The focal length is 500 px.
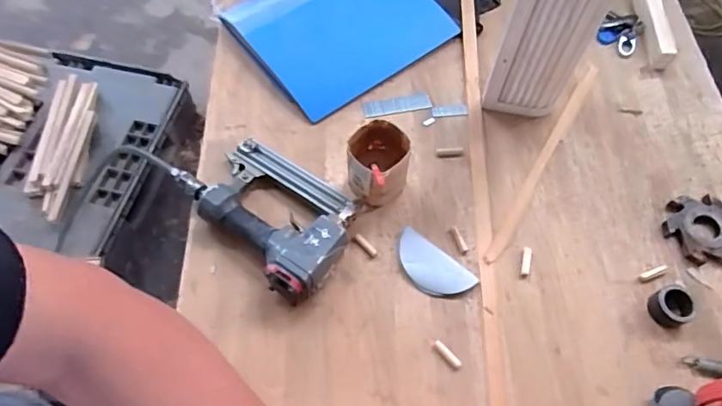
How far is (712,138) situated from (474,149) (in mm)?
358

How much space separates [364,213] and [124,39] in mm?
1504

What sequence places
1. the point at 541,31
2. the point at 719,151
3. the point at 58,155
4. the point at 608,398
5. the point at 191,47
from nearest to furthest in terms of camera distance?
the point at 608,398 → the point at 541,31 → the point at 719,151 → the point at 58,155 → the point at 191,47

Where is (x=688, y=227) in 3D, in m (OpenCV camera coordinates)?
(0.444, 0.033, 0.675)

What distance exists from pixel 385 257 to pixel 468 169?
0.187 meters

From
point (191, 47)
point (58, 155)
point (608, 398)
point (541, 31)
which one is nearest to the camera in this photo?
point (608, 398)

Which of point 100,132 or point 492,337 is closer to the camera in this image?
point 492,337

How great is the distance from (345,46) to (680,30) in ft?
1.844

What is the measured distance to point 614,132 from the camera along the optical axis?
2.497 ft

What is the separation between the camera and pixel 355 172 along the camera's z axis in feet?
2.144

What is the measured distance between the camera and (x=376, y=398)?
58.6cm

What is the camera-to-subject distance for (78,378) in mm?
295

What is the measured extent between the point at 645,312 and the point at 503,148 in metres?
0.291

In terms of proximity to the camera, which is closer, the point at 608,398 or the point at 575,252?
the point at 608,398

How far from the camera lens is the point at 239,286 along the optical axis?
0.646 meters

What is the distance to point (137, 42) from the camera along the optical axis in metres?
1.766

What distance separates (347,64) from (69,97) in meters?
0.986

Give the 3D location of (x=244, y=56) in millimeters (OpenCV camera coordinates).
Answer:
(-188, -237, 805)

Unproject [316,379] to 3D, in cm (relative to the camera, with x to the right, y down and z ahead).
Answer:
(-5.3, 21.2, 59.8)

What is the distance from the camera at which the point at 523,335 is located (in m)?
0.618

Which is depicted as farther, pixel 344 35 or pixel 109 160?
pixel 109 160

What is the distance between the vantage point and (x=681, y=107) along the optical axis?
77.8cm

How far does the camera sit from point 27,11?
1.777 metres
